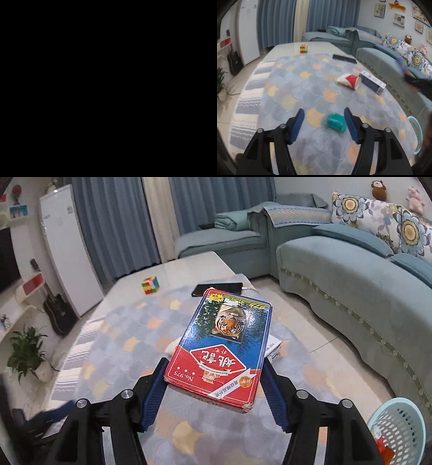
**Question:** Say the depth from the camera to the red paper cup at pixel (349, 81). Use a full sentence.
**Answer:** Measured from the camera, the red paper cup at pixel (349, 81) is 29.6 cm away.

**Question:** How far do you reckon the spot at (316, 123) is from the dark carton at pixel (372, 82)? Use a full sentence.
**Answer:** Measured in 3D, the distance from the spot at (316, 123) to the dark carton at pixel (372, 82) is 27.5 cm.

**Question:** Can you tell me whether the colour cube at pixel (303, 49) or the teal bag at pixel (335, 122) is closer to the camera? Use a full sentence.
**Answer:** In this photo, of the colour cube at pixel (303, 49) and the teal bag at pixel (335, 122), the one closer to the camera is the teal bag.

